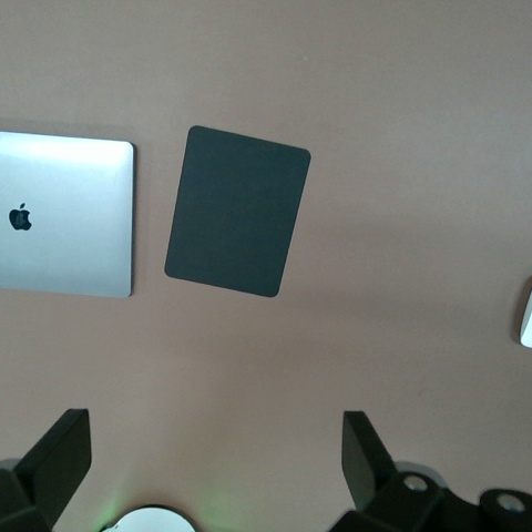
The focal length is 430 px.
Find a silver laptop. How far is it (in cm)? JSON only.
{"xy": [21, 211], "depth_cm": 57.3}
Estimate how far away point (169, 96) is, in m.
0.55
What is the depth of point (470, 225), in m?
0.59
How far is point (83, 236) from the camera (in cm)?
58.2
